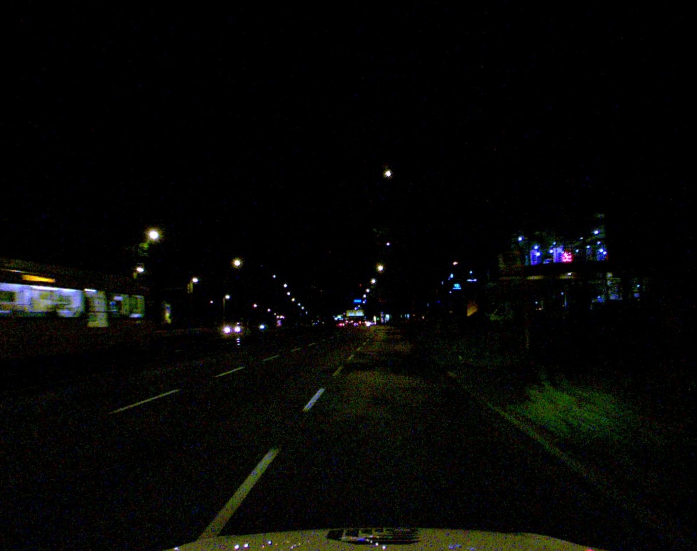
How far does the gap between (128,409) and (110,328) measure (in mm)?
15993

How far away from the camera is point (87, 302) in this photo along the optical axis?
22995mm

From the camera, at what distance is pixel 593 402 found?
659 centimetres

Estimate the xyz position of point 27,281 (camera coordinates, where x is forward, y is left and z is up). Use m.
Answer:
(19.50, 10.79, -0.20)

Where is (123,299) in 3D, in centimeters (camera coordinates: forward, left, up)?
(2897, 1129, -119)

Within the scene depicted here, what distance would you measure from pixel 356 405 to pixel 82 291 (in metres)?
16.9

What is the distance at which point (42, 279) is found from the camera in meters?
20.6

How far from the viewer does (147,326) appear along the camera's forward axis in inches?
1115

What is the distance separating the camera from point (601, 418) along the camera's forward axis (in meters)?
5.93

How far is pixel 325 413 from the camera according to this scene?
916 centimetres

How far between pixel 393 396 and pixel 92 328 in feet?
54.3

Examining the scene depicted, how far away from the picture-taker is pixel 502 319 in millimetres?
53115

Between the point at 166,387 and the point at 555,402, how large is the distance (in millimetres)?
9264

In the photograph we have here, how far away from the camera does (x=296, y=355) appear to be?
24.4 m

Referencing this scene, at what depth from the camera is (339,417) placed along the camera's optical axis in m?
8.74

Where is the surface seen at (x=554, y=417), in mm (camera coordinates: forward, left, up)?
(7008, -2649, -1777)
